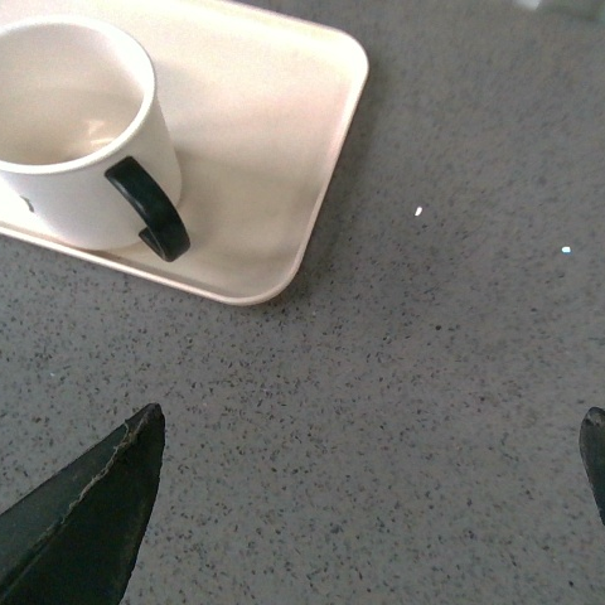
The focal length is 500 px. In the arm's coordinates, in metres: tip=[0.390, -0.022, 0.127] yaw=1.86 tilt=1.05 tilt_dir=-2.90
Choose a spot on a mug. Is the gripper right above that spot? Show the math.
Mug: at (52, 97)
Where the gripper would land: (314, 524)
Offset right in the picture: about -0.151 m
Offset up in the picture: about 0.197 m
Picture right, in the arm's axes = (cos(yaw), sin(yaw)) = (cos(1.86), sin(1.86)) = (-0.285, 0.958)
Picture up, in the arm's axes = (-sin(yaw), cos(yaw)) = (-0.958, -0.285)
Move = offset right * picture right + offset up * picture up = -0.151 * (-0.285, 0.958) + 0.197 * (-0.958, -0.285) = (-0.146, -0.201) m
Target = tip + move = (0.390, -0.022) + (-0.146, -0.201) = (0.244, -0.223) m
Distance to move = sqrt((-0.146)^2 + (-0.201)^2) = 0.248 m
Lined up (within 0.02 m)? 0.248 >= 0.02, so no
